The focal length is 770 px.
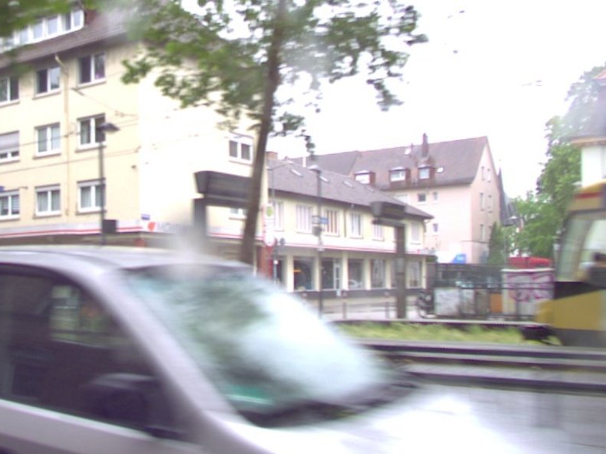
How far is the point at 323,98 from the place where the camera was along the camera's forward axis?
1406cm

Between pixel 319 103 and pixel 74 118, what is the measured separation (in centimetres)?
2234

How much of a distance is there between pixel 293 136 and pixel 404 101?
2.02m

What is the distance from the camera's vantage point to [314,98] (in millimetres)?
14069

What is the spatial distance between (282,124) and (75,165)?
70.1ft

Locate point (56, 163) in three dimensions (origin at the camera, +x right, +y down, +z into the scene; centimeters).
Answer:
(-1109, -287, 3391)

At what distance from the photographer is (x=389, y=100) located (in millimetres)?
13686

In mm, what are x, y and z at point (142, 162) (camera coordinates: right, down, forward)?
(-6646, -2640, 31908)

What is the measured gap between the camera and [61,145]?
33928 mm

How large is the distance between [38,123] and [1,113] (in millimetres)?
2772

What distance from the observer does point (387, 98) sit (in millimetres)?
14313

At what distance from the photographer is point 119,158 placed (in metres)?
32.1

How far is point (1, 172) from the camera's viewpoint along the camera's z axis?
35.7 meters

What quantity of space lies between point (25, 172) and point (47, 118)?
278 cm

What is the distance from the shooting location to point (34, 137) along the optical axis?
1371 inches

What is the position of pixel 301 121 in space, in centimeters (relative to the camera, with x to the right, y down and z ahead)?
(-6, -185, 1431)

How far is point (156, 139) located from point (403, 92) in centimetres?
2014

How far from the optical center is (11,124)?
35.4 meters
